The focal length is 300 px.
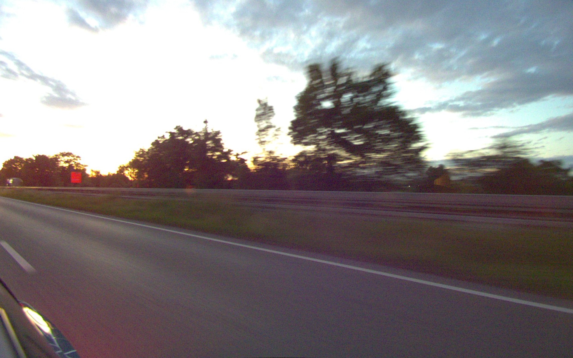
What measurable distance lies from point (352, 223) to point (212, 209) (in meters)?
5.35

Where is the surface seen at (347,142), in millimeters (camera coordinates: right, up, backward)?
(4987, 2611, -22744)

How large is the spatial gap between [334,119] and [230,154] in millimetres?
16706

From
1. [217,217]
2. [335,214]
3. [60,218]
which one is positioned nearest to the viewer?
[335,214]

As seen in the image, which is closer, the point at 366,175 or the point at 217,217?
the point at 217,217

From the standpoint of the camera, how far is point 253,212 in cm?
977

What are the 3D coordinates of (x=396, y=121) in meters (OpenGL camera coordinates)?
(7.72, 3.70, -20.11)

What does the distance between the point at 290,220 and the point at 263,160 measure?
22.5m

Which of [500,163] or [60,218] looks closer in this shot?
[60,218]

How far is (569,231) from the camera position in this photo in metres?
5.02

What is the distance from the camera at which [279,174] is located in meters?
27.3

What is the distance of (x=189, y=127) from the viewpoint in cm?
4111

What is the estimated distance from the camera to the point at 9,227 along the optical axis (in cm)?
1050

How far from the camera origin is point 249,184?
98.3 ft

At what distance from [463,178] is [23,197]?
130ft

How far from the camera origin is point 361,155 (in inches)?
841

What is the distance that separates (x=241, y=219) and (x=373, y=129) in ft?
47.8

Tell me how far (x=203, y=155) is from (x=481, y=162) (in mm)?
26518

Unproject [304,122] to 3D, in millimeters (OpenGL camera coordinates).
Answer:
(1821, 4361, -24167)

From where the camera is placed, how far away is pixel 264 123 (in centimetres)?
2709

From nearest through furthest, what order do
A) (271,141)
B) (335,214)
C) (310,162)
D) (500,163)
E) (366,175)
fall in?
(335,214), (500,163), (366,175), (310,162), (271,141)

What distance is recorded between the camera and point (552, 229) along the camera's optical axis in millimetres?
5734
